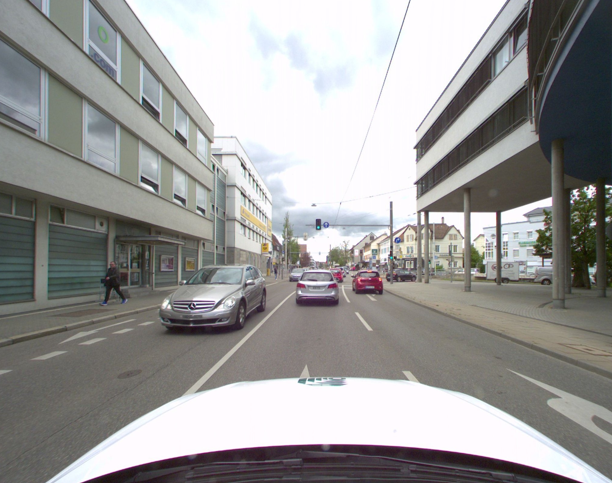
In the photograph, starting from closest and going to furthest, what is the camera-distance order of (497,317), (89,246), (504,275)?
(497,317), (89,246), (504,275)

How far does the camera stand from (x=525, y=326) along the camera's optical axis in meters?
7.57

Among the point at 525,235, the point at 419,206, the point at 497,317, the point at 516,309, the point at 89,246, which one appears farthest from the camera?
the point at 525,235

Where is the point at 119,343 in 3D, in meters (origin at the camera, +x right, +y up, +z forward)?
(-3.84, -2.11, 6.11)

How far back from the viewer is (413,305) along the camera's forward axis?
471 inches

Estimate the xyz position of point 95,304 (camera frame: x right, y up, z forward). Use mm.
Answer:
(-8210, -2477, 11724)

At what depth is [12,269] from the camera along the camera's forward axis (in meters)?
9.57

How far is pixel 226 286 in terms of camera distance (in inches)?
316

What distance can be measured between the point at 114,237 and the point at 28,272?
4211 mm

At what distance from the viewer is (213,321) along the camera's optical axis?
23.7ft

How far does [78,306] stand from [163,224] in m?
6.63

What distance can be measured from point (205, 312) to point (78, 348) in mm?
2438

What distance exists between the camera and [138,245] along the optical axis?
16554 mm

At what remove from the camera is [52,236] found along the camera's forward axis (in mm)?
11053

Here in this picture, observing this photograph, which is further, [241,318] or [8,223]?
[8,223]

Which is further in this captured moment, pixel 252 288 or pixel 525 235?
pixel 525 235

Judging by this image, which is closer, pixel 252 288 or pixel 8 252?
pixel 252 288

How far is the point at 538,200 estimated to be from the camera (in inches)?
900

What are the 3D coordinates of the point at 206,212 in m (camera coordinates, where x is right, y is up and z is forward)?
(-7.75, 2.17, 23.68)

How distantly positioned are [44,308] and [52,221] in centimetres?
309

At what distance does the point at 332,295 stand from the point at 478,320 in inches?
200

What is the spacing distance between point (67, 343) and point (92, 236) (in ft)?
27.1

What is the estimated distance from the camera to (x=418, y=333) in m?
6.85
